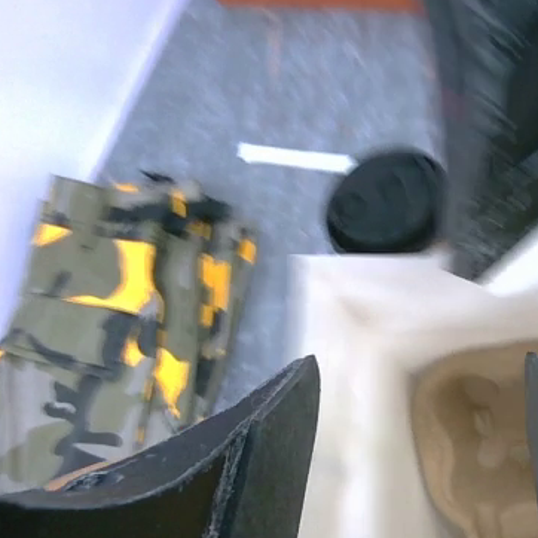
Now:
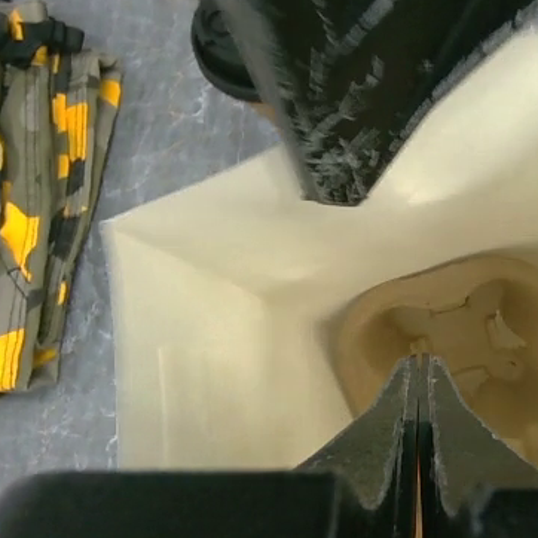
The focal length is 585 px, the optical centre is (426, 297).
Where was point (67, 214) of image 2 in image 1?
[208, 358]
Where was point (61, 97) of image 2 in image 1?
[209, 258]
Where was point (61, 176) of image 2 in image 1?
[206, 325]
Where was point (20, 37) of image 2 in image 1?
[184, 215]
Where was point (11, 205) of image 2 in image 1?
[165, 352]
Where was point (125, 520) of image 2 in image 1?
on the gripper
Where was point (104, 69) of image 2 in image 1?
[243, 232]
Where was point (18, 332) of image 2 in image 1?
hidden
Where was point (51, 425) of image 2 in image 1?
out of view
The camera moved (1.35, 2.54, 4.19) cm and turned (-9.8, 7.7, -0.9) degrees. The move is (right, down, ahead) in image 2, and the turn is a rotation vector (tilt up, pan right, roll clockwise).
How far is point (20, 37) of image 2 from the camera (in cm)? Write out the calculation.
Match in image 1: (184, 215)
Lens distortion: too large to triangulate
Depth by eye ≈ 40.7 cm
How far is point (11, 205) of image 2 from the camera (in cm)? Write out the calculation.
Match in image 1: (165, 352)
Lens distortion: too large to triangulate
Depth by eye ≈ 39.5 cm
